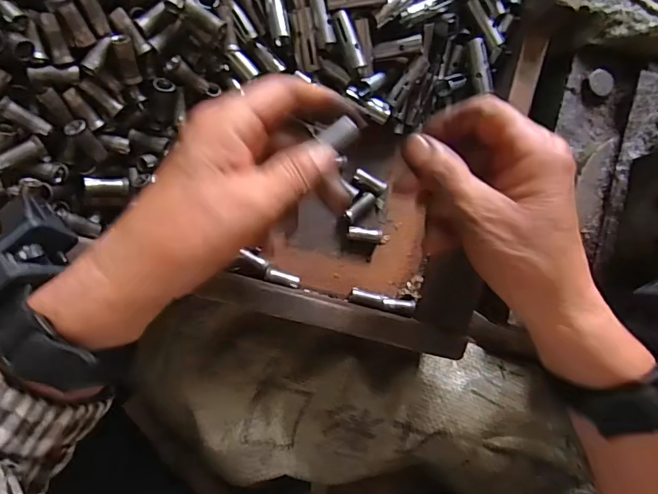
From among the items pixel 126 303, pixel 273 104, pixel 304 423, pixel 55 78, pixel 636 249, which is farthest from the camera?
pixel 304 423

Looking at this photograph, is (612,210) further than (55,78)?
Yes

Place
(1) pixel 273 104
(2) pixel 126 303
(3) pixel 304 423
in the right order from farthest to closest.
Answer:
(3) pixel 304 423 > (1) pixel 273 104 > (2) pixel 126 303

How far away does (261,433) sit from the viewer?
32.7cm

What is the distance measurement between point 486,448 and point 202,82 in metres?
0.33

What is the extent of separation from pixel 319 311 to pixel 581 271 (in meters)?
0.14

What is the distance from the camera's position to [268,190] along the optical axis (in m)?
0.21

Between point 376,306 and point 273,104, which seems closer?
point 273,104

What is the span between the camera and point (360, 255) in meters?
0.35

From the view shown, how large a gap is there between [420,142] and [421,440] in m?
0.22

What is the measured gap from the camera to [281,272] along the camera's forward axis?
325 millimetres

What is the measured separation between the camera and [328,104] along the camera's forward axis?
0.23m

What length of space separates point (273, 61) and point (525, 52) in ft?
0.55

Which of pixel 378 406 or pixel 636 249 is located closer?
pixel 636 249

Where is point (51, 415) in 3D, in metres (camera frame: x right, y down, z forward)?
(-0.125, 0.076, 0.206)

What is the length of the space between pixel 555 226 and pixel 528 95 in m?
0.13

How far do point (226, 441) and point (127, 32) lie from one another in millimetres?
267

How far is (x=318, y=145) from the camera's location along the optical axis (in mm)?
233

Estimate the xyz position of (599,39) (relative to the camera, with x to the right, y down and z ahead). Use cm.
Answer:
(19.1, -14.7, 33.7)

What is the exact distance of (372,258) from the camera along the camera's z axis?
35.1 centimetres

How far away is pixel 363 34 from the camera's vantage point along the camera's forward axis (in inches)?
11.94

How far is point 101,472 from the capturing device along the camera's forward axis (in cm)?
32.4

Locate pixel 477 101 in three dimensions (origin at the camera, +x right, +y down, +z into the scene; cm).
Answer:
(7.7, -7.6, 24.6)
